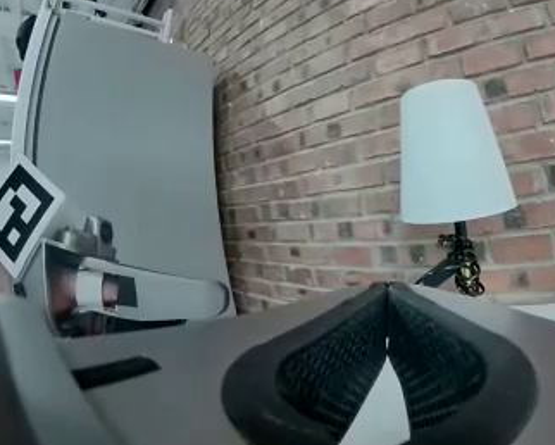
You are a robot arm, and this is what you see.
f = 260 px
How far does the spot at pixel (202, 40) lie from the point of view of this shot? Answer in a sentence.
It's 1036 mm away.
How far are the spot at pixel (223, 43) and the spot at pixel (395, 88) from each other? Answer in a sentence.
That's roughly 779 mm.
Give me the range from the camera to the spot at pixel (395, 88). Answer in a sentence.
The camera is 434 mm from the spot at pixel (395, 88).
